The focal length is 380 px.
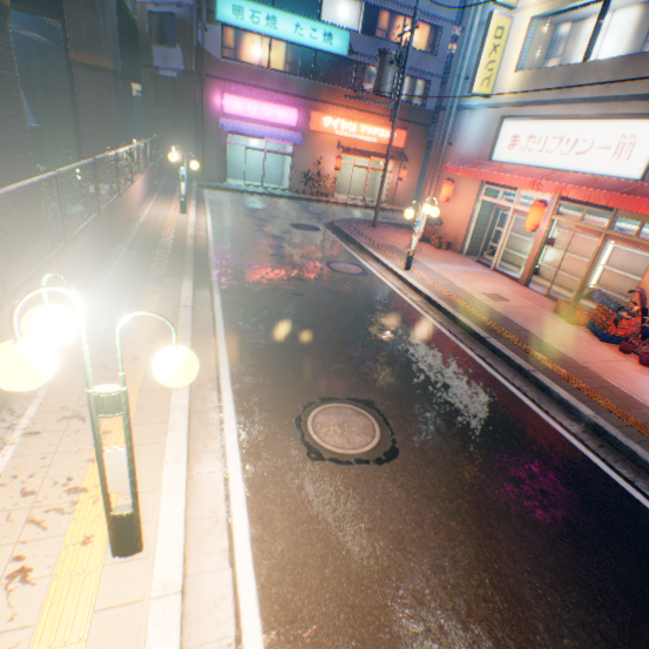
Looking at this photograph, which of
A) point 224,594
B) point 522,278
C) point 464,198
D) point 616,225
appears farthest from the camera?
point 464,198

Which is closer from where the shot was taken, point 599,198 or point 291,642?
point 291,642

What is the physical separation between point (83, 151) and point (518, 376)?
22008mm

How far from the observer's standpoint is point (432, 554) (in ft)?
12.3

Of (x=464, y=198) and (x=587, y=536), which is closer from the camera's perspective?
(x=587, y=536)

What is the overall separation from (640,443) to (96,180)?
11287mm

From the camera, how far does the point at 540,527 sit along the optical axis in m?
4.20

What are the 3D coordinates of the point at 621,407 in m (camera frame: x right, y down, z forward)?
(5.34, 1.50, 6.46)

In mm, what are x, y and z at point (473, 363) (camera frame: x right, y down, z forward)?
(3118, 811, 7670)

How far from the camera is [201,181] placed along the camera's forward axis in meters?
24.5

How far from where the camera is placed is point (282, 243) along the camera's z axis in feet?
46.6

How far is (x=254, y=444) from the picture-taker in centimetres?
481

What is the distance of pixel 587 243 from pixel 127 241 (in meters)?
14.7

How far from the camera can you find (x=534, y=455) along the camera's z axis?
5305mm

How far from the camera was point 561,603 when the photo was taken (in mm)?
3443

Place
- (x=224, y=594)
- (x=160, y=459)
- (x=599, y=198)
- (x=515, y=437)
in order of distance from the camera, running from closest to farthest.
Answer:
(x=224, y=594) → (x=160, y=459) → (x=515, y=437) → (x=599, y=198)

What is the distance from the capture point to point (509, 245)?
1590cm

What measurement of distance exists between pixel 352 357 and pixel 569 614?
184 inches

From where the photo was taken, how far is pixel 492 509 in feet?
14.2

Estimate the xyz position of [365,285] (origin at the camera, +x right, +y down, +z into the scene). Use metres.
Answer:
(1.25, -1.15, 11.19)

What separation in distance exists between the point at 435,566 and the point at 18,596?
347 cm

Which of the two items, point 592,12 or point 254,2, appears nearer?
point 592,12

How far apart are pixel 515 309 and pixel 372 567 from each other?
915cm
